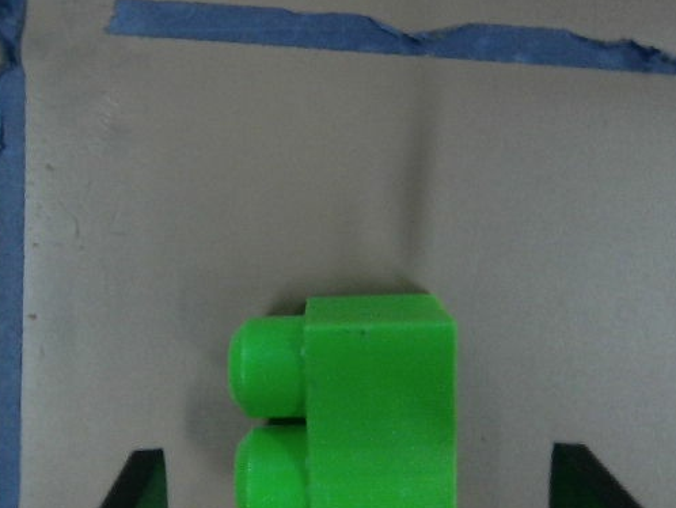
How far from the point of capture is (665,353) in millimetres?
196

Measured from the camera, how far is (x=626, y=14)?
178 millimetres

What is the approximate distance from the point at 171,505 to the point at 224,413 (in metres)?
0.035

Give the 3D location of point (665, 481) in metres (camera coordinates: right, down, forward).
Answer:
(0.102, 0.071, 0.203)

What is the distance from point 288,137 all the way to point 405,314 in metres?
0.060

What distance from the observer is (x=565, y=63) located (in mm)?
180

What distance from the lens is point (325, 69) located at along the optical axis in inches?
6.97

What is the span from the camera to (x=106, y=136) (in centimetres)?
17.7

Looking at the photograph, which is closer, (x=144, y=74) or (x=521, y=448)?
(x=144, y=74)

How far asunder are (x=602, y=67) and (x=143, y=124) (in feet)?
0.431

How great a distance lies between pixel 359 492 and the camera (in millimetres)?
162

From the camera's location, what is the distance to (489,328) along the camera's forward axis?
19.2 cm

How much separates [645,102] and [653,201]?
0.094 ft

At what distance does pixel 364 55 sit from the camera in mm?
177

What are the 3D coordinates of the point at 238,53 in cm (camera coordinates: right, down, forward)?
(-2.8, -5.6, 17.5)

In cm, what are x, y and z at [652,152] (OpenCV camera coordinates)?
(9.1, -2.9, 18.6)

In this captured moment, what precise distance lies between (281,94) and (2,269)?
9.7cm

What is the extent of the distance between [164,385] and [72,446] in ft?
0.116

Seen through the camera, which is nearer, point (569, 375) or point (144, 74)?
point (144, 74)

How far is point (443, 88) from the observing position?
18.0 centimetres
